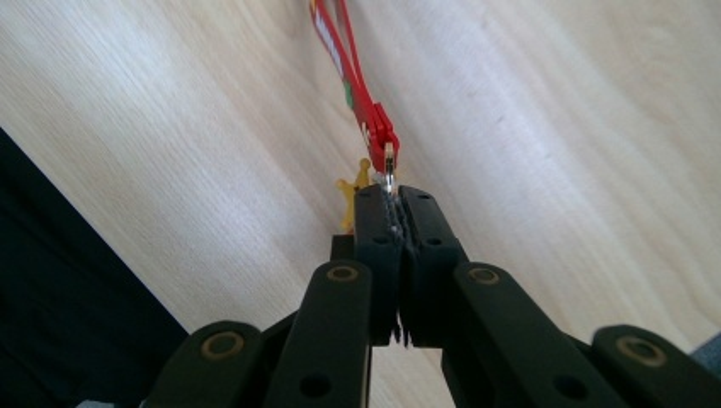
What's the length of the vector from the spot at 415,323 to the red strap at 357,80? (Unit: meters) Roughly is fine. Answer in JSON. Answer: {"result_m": 0.12}
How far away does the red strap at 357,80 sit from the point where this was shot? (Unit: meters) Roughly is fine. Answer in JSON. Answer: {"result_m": 0.17}
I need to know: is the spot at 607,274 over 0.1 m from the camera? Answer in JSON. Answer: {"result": true}
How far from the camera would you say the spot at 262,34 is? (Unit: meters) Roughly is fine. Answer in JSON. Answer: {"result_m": 0.17}
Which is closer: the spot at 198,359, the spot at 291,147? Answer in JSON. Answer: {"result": "spot at 198,359"}
